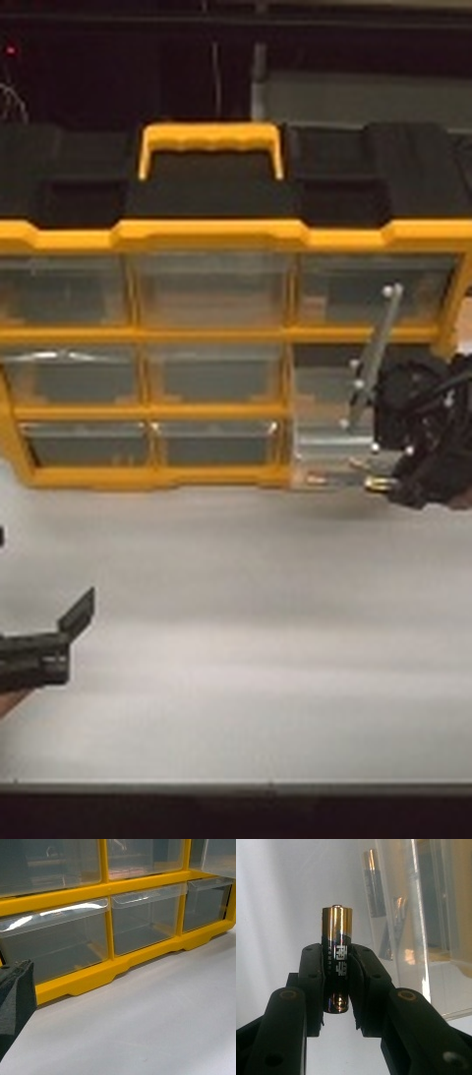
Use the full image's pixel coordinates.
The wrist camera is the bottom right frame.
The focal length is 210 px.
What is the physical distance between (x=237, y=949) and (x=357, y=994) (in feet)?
0.75

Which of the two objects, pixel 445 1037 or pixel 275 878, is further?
pixel 275 878

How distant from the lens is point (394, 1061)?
0.07 metres

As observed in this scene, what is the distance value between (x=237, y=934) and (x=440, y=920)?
0.788ft

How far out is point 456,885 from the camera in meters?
0.20

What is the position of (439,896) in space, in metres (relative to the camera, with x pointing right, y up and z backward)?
(0.087, 0.063, -0.239)

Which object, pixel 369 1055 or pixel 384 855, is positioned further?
pixel 369 1055

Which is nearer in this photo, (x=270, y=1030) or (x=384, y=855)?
(x=270, y=1030)

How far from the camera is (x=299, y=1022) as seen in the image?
0.193 ft

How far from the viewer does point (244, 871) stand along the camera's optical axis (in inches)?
9.61

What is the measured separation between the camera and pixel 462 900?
203mm

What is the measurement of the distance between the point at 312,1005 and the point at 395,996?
29 mm

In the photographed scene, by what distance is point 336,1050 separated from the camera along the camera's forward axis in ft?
1.07

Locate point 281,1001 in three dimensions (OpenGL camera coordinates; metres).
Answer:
(-0.023, -0.014, -0.066)

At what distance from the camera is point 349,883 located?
0.29 m

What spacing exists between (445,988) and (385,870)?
0.20m

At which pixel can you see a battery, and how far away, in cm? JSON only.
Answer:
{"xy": [336, 965], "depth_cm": 10.1}

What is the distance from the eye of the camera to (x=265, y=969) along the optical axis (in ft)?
0.90
